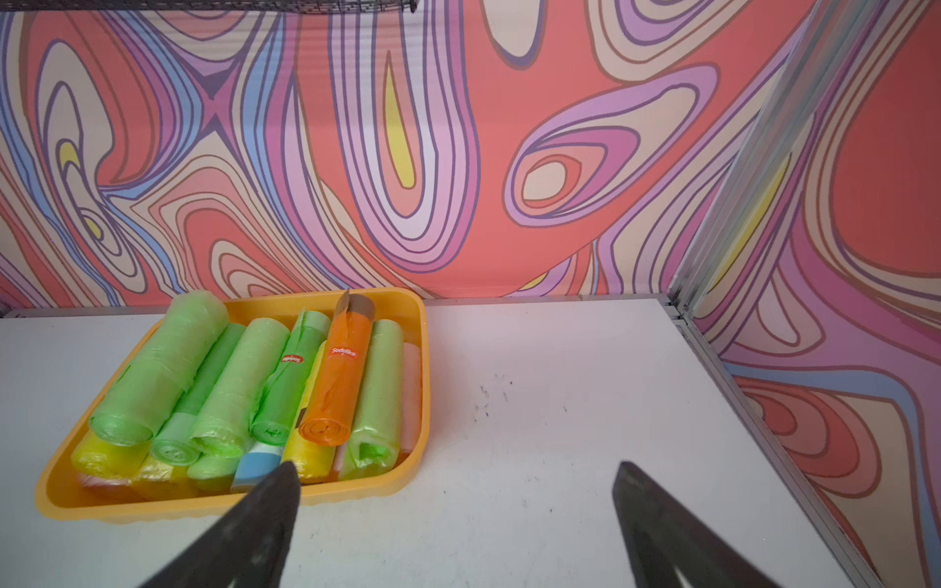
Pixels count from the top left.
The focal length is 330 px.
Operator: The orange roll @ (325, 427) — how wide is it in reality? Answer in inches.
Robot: approx. 1.6 in
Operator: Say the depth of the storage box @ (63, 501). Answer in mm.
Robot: approx. 296 mm
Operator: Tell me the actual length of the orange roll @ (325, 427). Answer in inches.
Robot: approx. 5.9 in
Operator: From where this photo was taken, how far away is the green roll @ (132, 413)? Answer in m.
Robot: approx. 0.288 m
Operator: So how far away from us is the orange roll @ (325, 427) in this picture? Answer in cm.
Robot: approx. 28.8 cm
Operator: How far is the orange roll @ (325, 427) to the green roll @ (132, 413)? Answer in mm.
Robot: approx. 169 mm
